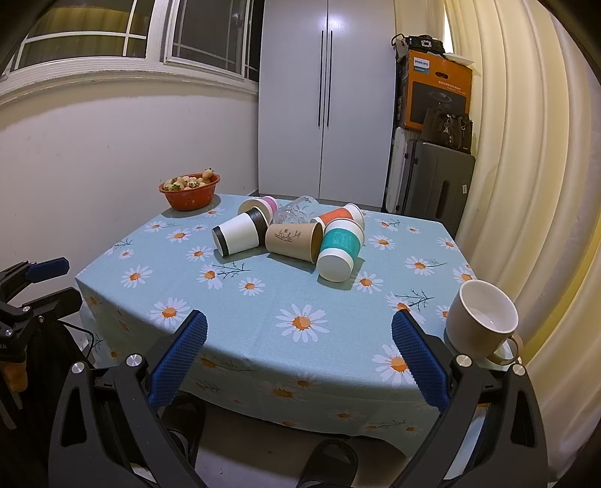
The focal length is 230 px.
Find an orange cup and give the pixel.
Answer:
(339, 214)

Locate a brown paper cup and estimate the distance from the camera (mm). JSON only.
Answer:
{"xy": [292, 240], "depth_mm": 374}

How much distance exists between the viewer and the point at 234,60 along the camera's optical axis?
112.2 cm

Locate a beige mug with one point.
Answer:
[482, 319]

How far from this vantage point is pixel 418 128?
3.633 feet

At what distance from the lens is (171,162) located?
88.4cm

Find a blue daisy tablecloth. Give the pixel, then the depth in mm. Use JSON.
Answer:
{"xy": [263, 300], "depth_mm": 318}

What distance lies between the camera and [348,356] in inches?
9.46

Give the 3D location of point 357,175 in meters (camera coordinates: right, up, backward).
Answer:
(0.449, 0.562, -1.625)

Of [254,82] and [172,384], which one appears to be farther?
[254,82]

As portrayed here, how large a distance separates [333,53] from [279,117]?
661 mm

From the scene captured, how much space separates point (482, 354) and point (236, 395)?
36.2 cm

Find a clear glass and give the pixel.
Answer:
(295, 211)

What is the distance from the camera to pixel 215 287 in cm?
33.7

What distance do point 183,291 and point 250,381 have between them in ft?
0.554

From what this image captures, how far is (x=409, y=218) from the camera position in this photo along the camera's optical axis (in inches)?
23.45

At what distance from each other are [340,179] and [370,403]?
1.641 m

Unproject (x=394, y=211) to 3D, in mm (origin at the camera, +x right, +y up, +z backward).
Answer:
(668, 263, -1474)

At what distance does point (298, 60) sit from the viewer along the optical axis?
1.262 metres

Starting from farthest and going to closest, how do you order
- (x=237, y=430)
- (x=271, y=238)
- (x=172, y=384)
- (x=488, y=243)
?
(x=488, y=243)
(x=237, y=430)
(x=271, y=238)
(x=172, y=384)

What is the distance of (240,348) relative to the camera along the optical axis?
0.245 meters

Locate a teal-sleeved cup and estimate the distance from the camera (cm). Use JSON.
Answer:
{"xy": [339, 250], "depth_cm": 33.6}

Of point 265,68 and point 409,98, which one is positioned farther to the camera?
point 265,68
